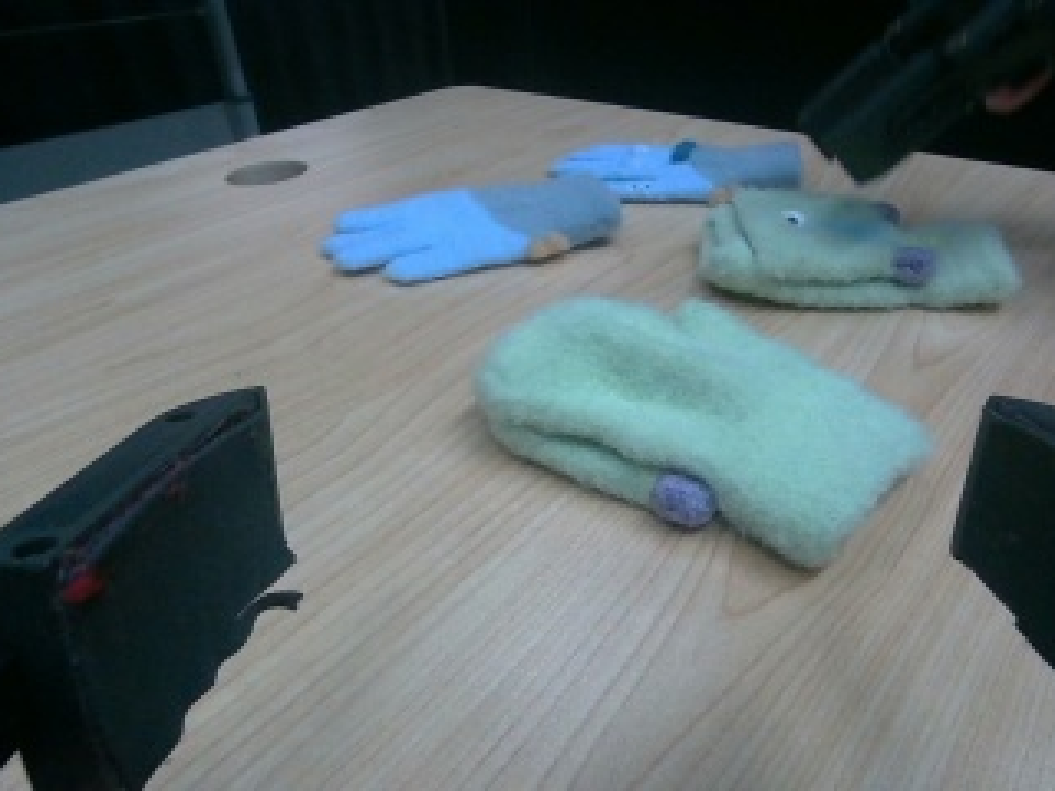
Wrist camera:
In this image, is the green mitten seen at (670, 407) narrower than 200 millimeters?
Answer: Yes
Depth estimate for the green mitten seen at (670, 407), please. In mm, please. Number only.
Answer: 190
